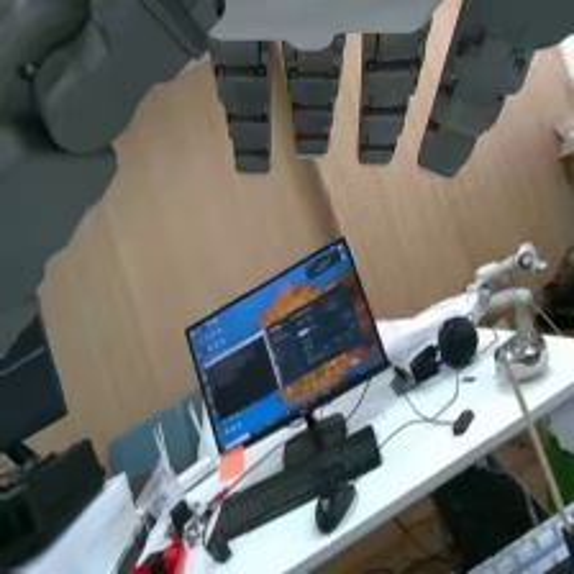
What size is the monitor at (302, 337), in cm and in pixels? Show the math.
Actual size ~ 53.4 cm
Edges: (203, 393), (364, 303)
Size in pixels = sqrt((364 - 203)**2 + (393 - 303)**2) = 184 px
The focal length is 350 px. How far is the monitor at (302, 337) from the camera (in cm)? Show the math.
Depth = focal length * actual size / size in pixels = 350 * 53.4 / 184 = 101.6 cm
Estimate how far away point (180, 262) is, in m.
2.748
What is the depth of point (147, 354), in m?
2.696
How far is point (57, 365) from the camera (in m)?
2.655
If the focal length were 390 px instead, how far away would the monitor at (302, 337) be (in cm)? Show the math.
Depth = focal length * actual size / size in pixels = 390 * 53.4 / 184 = 113.2 cm
